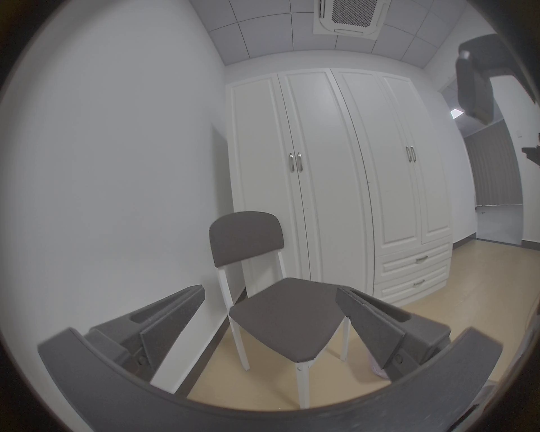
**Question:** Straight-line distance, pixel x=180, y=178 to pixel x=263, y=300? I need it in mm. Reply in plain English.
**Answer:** Roughly 731 mm in a straight line.

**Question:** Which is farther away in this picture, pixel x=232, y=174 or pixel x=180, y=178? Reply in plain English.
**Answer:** Farther: pixel x=232, y=174

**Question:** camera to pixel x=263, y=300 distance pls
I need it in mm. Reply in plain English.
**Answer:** Close to 538 mm.

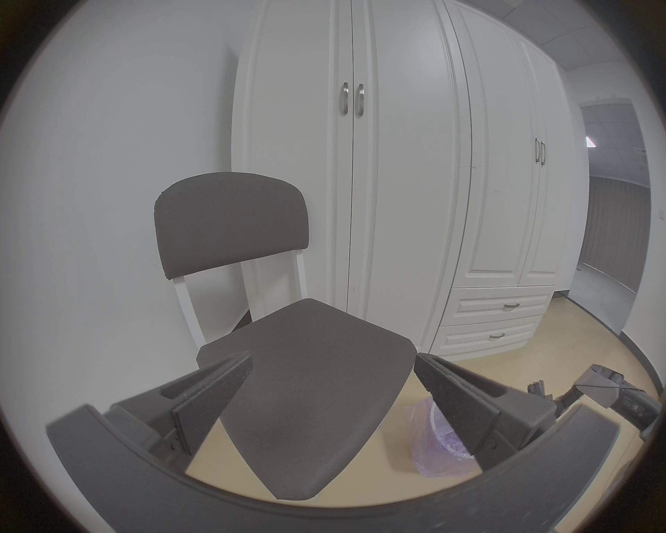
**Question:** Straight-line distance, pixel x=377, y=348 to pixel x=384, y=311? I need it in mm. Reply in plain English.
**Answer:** Roughly 318 mm in a straight line.

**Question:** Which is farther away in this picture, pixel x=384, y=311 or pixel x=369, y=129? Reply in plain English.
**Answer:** Farther: pixel x=384, y=311

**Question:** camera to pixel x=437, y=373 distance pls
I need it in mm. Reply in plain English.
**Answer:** Close to 68 mm.

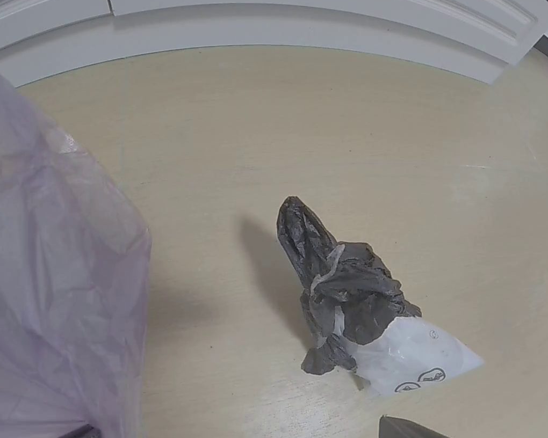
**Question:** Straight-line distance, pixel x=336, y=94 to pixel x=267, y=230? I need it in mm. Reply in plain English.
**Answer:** Roughly 261 mm in a straight line.

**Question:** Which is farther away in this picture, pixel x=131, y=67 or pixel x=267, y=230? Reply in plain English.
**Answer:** Farther: pixel x=131, y=67

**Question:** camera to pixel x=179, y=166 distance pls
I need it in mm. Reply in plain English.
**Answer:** Close to 325 mm.

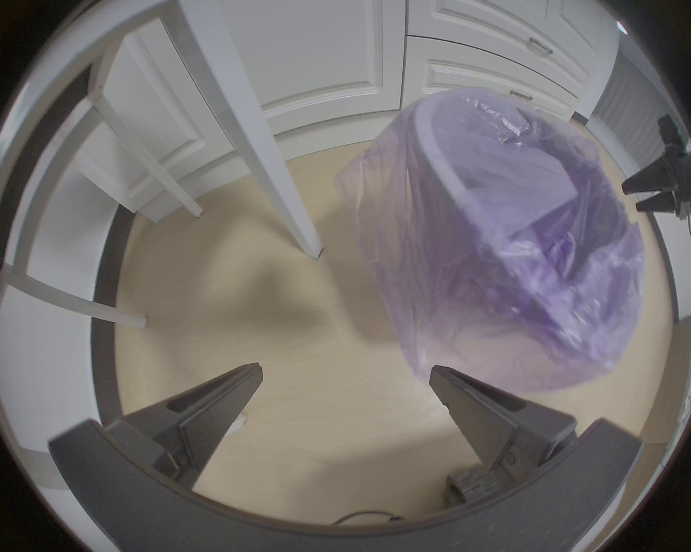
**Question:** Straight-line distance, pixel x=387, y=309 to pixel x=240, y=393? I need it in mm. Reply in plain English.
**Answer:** Roughly 246 mm in a straight line.

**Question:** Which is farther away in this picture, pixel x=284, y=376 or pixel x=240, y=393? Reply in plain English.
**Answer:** Farther: pixel x=284, y=376

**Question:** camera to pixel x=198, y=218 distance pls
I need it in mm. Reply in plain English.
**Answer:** Close to 404 mm.

